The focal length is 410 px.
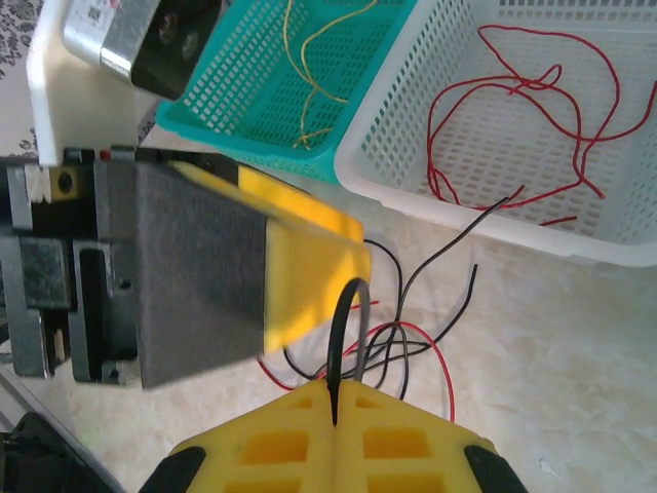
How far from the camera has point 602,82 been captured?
0.411 m

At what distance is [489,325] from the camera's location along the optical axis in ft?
1.179

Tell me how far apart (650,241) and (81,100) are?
0.309m

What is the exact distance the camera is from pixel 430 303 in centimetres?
38.5

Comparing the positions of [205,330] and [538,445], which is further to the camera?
[538,445]

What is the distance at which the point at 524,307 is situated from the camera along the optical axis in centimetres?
35.5

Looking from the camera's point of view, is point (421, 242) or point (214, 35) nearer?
point (421, 242)

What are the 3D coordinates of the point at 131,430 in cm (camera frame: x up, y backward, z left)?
(-19.6, -43.7, 21.5)

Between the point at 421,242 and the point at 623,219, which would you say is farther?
the point at 421,242

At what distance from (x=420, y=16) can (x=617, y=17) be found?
8.37 inches

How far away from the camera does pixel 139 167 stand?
94 mm

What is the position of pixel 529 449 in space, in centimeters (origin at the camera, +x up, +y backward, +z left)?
(-15.4, -31.1, -15.6)

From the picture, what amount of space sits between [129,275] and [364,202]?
0.371 meters

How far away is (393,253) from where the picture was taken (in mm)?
421

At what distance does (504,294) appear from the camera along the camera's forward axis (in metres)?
0.366

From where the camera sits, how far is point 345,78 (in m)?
0.547

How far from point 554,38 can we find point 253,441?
54.4cm

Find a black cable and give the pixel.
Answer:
(335, 359)
